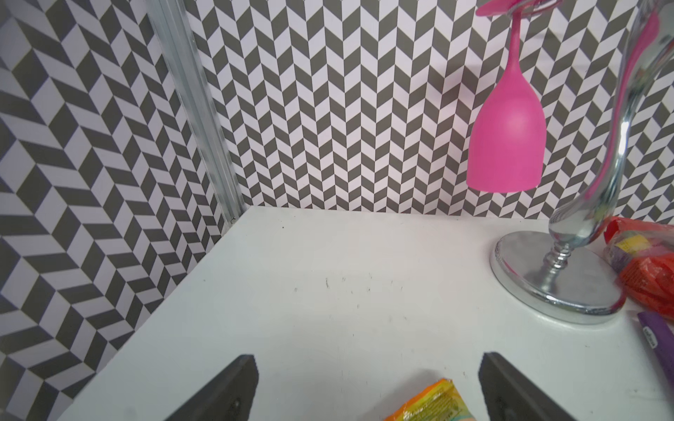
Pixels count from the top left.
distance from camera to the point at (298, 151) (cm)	42.3
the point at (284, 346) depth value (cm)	25.0
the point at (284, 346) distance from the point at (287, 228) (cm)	20.8
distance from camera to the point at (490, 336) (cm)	26.0
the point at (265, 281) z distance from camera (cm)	32.3
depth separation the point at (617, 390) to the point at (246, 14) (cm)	11.1
